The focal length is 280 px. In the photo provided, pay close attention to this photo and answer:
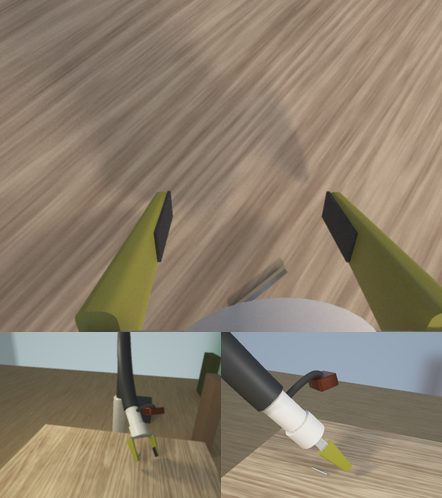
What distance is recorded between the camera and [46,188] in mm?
159

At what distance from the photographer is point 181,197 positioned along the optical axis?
167 millimetres

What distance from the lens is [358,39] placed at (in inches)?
9.08

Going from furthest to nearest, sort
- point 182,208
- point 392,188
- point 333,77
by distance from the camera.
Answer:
1. point 333,77
2. point 392,188
3. point 182,208

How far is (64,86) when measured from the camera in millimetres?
182

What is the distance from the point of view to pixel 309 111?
0.200 m

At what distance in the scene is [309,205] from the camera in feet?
0.576

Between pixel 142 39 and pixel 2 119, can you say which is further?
pixel 142 39

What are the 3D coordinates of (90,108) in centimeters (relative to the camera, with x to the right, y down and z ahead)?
(-8.5, -3.8, 17.9)

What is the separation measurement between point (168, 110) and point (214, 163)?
0.048m

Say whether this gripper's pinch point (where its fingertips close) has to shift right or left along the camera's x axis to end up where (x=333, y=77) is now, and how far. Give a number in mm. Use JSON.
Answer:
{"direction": "right", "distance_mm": 73}

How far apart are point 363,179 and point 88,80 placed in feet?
0.646

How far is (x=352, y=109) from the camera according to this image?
205mm

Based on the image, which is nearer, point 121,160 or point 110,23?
point 121,160

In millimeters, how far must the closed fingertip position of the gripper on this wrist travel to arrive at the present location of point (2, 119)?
158

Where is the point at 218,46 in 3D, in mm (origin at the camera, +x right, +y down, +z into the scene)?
(-2, -91, 210)

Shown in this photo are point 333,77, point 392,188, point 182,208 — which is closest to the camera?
point 182,208

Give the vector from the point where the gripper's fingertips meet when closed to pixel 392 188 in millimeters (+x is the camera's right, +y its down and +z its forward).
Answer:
(102, -6, 34)

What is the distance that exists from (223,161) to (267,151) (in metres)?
0.031

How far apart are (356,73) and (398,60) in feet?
0.142

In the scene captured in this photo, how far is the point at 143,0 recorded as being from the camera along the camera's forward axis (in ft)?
0.709

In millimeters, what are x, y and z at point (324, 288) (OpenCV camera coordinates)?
(60, 71, 159)

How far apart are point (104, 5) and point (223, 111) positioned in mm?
125

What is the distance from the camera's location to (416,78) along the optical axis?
0.224 m

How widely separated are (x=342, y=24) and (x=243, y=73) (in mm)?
106
